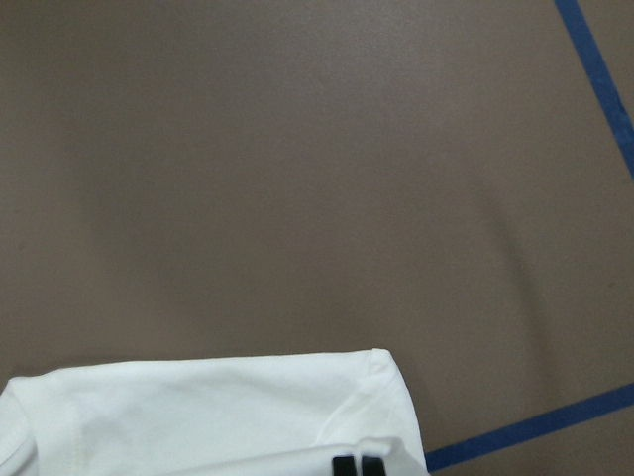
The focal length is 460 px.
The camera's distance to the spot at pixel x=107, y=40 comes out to 10.2 in.
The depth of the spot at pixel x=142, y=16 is 10.1 in.
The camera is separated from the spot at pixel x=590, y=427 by 8.7 in.
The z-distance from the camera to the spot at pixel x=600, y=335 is 8.7 in.
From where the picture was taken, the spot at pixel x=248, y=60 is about 9.8 in away.
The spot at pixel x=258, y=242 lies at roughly 9.6 in from the camera.
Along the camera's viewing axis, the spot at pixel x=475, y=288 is 9.0 in out.
